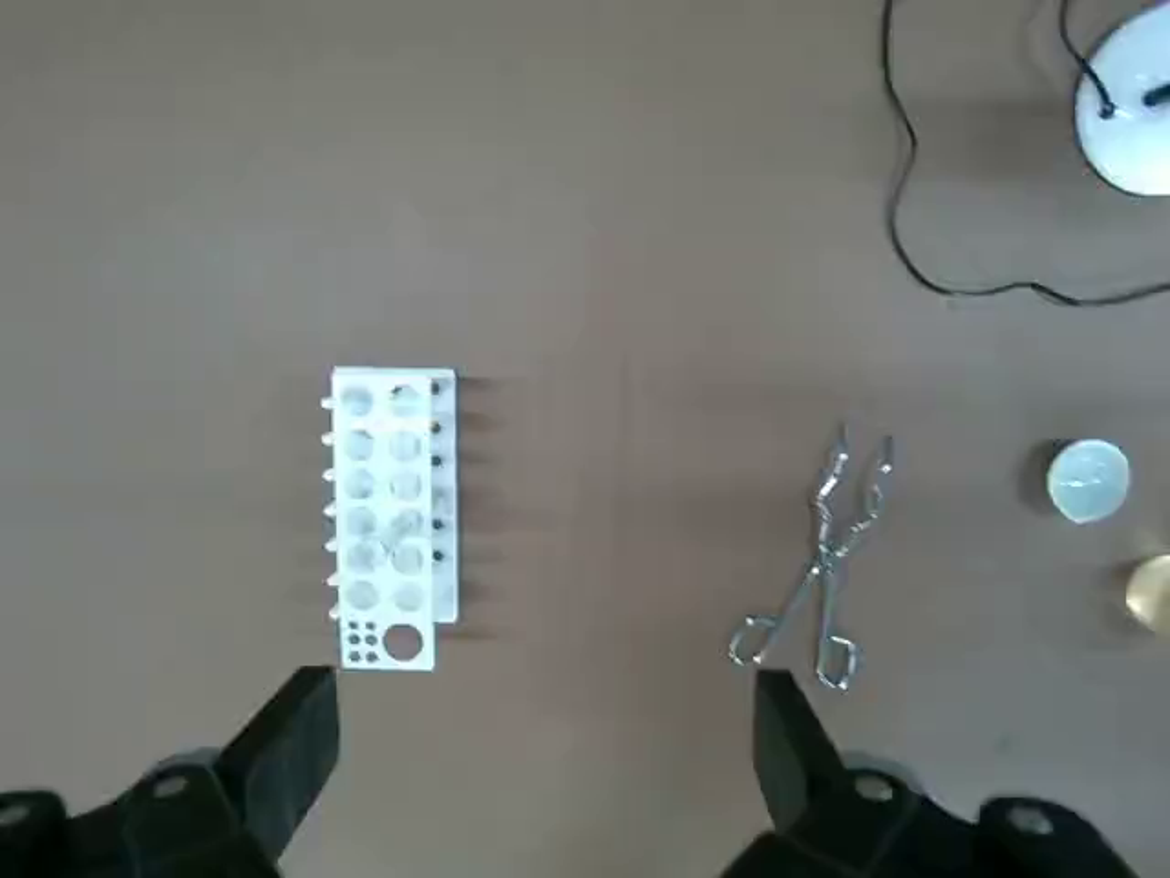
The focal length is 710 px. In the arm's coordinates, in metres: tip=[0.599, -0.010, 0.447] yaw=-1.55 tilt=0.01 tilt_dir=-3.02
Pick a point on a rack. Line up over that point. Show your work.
Rack: at (390, 520)
Spot straight below the gripper: (586, 436)
Error right in the image ~ -0.142 m
Error up in the image ~ -0.050 m
Image right, in the arm's axes = (cos(yaw), sin(yaw)) = (cos(-1.55), sin(-1.55)) = (0.021, -1.000)
Image up, in the arm's axes = (-sin(yaw), cos(yaw)) = (1.000, 0.021)
Move = error right * image right + error up * image up = -0.142 * (0.021, -1.000) + (-0.050) * (1.000, 0.021) = (-0.053, 0.141) m
Target = tip + move = (0.599, -0.010) + (-0.053, 0.141) = (0.546, 0.131) m
Length of the move = sqrt((-0.053)**2 + 0.141**2) = 0.151 m
Lined up already (within 0.02 m)? 0.151 >= 0.02, so no
